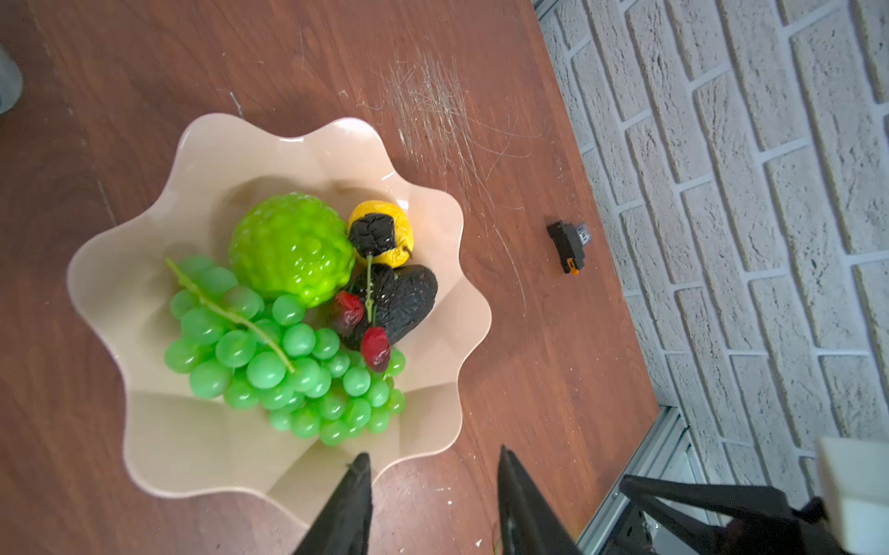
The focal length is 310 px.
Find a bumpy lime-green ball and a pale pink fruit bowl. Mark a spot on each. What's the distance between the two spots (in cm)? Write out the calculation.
Bumpy lime-green ball: pixel (288, 247), depth ≈ 18.2 cm
Pale pink fruit bowl: pixel (196, 446), depth ≈ 17.0 cm
Gap in the image plane ≈ 11.2 cm
Depth gap = 18.2 - 17.0 = 1.2 cm
Distance = √(gap in the image plane² + depth gap²) = √(11.2² + 1.2²) = 11.3 cm
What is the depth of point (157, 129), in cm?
22.2
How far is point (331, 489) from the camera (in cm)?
20.0
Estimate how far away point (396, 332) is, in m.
0.24
